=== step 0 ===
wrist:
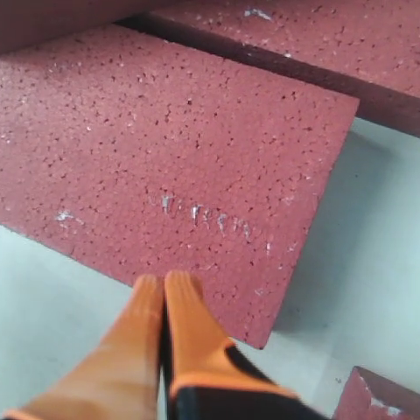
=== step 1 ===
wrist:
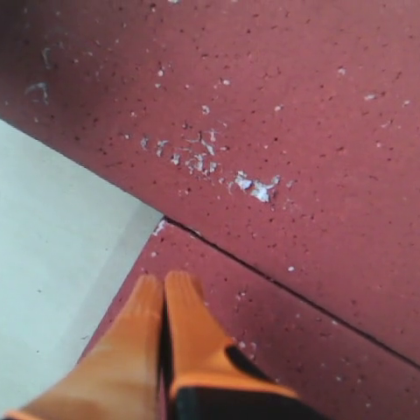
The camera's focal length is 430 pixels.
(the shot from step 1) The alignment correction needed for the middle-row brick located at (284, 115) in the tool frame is 4.4 centimetres to the right and 4.2 centimetres up.
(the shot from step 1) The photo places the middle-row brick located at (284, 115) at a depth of 16.2 centimetres.
